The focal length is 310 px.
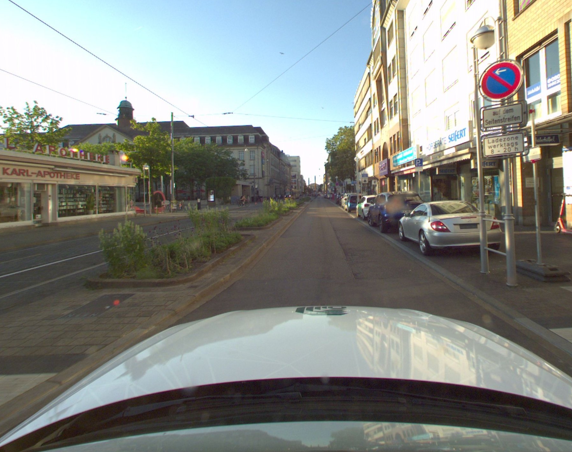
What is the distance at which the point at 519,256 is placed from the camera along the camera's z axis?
6.54 metres

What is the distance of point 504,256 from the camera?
6712 mm

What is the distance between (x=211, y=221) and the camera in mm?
9579

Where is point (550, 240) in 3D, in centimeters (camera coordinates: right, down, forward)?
(716, 42, 780)

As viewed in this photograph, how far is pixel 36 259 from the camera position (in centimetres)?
936

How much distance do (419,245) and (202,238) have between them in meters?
5.43

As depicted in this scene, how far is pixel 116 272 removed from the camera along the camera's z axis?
6042 mm

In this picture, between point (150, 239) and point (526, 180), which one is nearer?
point (150, 239)

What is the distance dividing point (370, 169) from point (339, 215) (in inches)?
755

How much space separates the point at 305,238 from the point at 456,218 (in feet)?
18.9

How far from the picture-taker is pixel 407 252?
26.8 ft

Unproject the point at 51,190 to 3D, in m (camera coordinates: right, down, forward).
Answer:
(-13.86, -2.21, 19.95)

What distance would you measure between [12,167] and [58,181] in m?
2.88

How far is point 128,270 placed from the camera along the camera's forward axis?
6475 millimetres

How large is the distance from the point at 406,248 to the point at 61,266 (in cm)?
870

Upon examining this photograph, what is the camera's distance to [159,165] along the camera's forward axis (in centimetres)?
3428

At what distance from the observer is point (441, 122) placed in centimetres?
1719

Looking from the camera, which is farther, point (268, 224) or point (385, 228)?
point (268, 224)

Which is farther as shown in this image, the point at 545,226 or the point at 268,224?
the point at 268,224

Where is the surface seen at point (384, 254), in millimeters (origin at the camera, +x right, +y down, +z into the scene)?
(2538, 723, 7844)

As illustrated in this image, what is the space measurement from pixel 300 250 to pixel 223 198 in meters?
50.2

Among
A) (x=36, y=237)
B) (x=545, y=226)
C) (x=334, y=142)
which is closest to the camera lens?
(x=545, y=226)

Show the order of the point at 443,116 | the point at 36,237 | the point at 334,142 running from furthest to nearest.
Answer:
the point at 334,142 → the point at 443,116 → the point at 36,237
